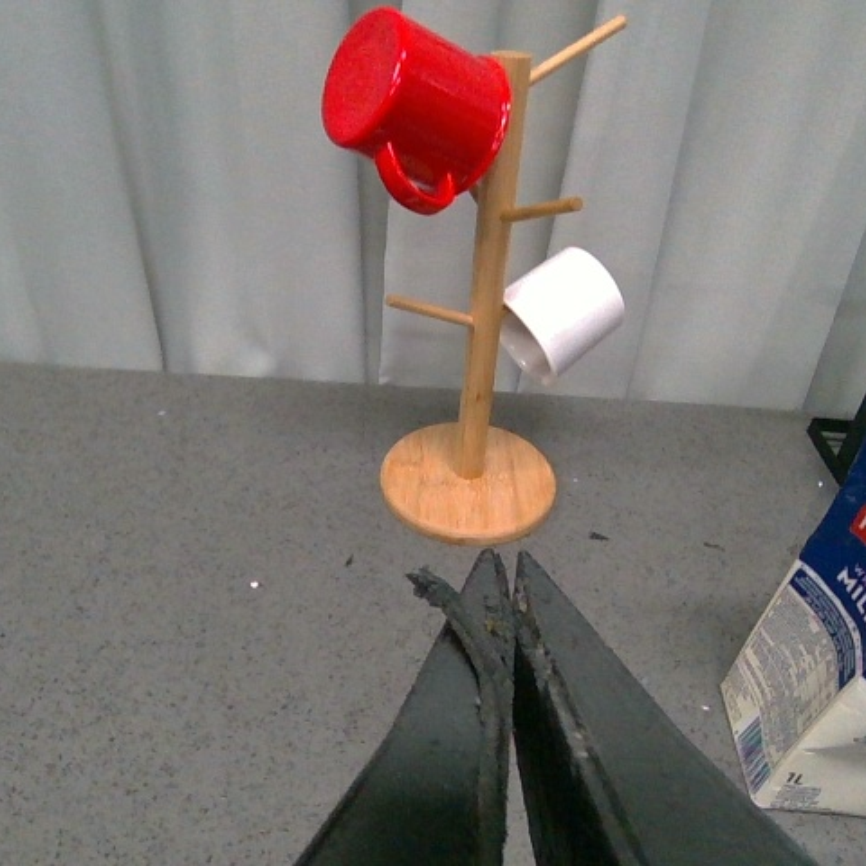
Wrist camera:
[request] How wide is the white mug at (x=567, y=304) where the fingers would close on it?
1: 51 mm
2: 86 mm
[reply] 2
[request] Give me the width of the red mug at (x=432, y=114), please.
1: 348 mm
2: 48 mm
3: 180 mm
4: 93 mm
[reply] 4
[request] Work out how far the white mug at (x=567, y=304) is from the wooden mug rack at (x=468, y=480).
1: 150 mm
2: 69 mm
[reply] 1
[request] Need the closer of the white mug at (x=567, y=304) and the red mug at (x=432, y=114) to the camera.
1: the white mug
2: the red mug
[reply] 2
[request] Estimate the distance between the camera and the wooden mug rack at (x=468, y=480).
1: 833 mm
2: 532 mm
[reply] 2
